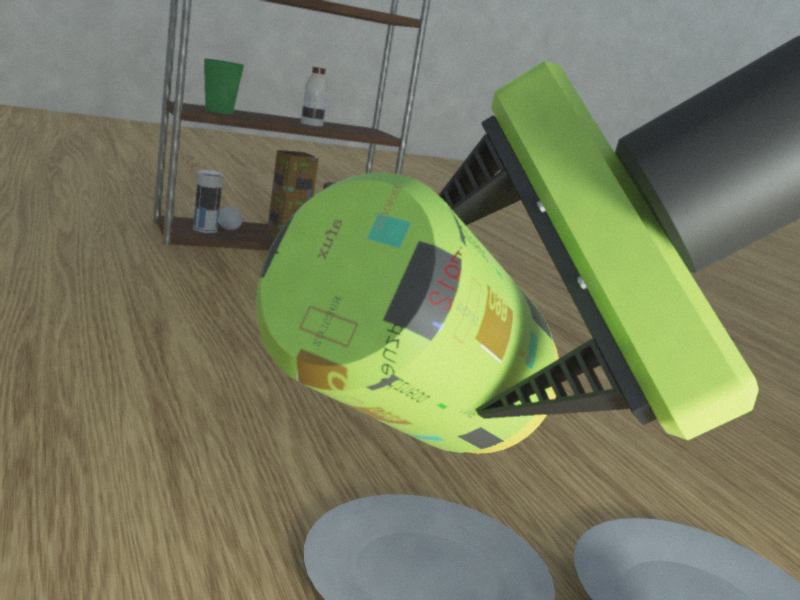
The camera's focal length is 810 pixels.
Query: Tell me if the jar at [400, 313] is nearer to the camera than 300 mm. True or false?
Result: true
Query: Measure the spot at pixel [714, 275] to the jar at [400, 313], straight line.
Result: about 2344 mm
Query: The spot at pixel [85, 429] is how far from the camera?
Result: about 918 mm
Query: Along the viewing direction, how far away is the spot at pixel [654, 478]?
Result: about 1041 mm
Query: Looking at this photo, would you say the spot at pixel [714, 275] is nearer to the camera than the spot at pixel [360, 522]? True or false?
Result: false
